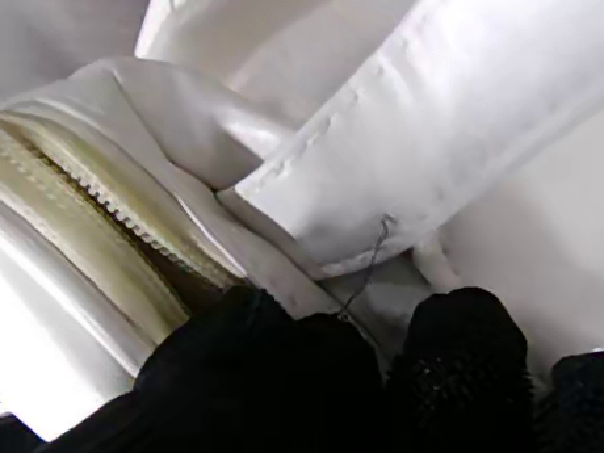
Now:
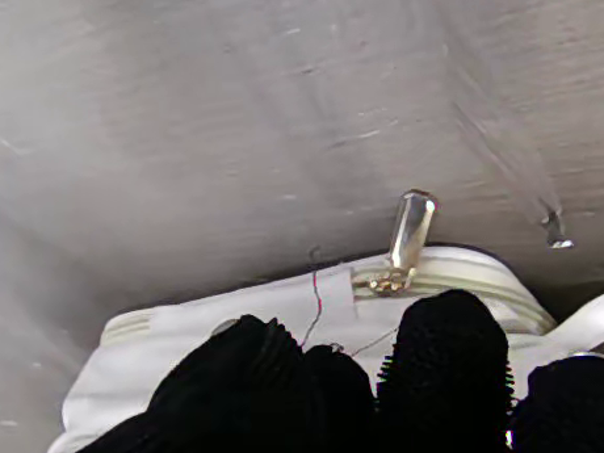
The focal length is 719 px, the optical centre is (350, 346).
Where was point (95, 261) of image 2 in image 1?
out of view
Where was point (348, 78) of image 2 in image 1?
out of view
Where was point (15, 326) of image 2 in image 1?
out of view
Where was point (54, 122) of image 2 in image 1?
out of view
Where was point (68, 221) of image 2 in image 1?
out of view
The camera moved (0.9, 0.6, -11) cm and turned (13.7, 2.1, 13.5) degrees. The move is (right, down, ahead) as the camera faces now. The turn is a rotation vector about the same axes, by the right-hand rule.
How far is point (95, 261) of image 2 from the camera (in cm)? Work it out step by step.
Same point in image 1: out of view, so can't triangulate
Depth by eye ≈ 33.3 cm
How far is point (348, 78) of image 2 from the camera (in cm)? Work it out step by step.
Same point in image 1: out of view, so can't triangulate
Depth by eye ≈ 21.2 cm
